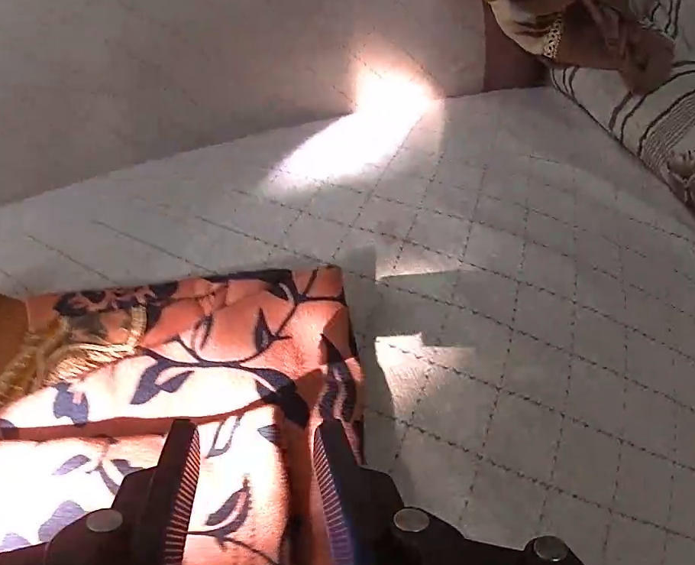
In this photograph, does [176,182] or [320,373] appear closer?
[320,373]

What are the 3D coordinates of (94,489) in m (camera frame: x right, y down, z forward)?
(-0.093, 0.079, 0.147)

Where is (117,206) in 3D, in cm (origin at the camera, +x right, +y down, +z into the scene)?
(-16.3, -5.7, 30.6)

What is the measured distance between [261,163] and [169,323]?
0.555 ft

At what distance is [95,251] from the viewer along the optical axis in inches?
10.46

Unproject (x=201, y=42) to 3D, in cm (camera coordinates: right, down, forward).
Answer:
(-10.8, -19.4, 32.8)

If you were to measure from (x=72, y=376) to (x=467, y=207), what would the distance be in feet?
0.801

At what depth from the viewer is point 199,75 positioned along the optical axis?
34.1cm

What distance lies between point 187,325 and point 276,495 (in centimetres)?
9.1

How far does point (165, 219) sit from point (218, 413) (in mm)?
165

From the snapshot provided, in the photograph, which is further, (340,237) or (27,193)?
(27,193)

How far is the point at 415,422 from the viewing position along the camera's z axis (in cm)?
19.0

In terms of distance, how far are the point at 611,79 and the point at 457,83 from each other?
0.498ft

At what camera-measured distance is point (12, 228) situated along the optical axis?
0.297 m

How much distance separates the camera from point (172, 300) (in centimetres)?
21.8

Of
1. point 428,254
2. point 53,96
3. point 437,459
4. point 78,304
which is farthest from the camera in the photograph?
point 53,96

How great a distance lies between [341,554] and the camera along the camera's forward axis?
79 mm

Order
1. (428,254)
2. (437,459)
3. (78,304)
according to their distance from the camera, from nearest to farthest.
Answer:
(437,459) < (78,304) < (428,254)

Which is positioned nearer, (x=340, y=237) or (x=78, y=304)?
(x=78, y=304)

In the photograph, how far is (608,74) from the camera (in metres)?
0.358

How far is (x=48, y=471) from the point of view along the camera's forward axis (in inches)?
5.87

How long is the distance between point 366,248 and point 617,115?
0.291m

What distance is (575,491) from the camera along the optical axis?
16.6 cm
